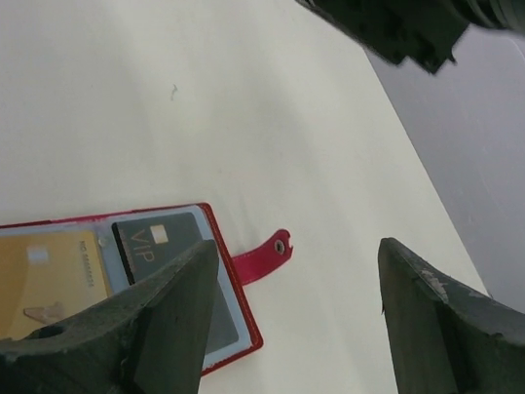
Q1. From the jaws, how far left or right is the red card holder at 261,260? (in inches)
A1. left: 1.0 in

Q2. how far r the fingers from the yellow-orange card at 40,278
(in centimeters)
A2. approx. 13.0 cm

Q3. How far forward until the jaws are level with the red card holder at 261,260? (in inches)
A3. approx. 2.7 in

